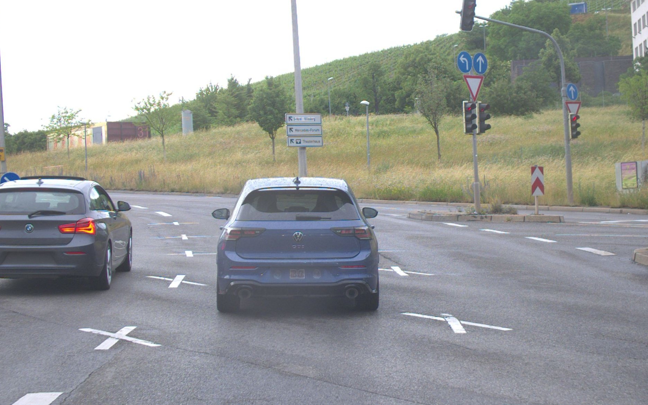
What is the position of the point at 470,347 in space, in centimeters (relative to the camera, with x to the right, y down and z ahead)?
(131, 128, 1054)

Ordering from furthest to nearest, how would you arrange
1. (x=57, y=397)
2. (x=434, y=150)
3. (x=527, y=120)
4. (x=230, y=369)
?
(x=527, y=120), (x=434, y=150), (x=230, y=369), (x=57, y=397)

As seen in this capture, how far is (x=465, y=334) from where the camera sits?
449 inches

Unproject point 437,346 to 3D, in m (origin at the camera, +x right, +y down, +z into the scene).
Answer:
(1.02, 1.29, 10.68)

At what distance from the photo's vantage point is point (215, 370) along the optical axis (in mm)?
9452

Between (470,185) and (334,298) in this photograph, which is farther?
(470,185)

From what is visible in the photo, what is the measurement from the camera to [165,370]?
951 centimetres

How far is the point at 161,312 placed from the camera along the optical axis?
13193 millimetres

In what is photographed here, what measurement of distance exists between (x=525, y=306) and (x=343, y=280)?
2.76 m

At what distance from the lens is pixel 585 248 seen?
20.4m

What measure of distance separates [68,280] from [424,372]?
605cm

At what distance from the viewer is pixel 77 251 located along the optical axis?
45.9ft

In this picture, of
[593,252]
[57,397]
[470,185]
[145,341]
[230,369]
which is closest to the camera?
[57,397]

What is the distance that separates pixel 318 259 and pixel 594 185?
98.2ft

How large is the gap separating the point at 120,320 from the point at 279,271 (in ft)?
6.87

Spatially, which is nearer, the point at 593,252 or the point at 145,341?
the point at 145,341

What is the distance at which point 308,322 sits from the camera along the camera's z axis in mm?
12240

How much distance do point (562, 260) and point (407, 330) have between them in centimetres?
761

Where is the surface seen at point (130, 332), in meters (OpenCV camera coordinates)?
(-1.91, 1.27, 11.71)

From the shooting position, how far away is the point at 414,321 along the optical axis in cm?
1222

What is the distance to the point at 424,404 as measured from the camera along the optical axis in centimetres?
799

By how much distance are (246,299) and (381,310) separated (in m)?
1.44

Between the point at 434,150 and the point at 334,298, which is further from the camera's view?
the point at 434,150
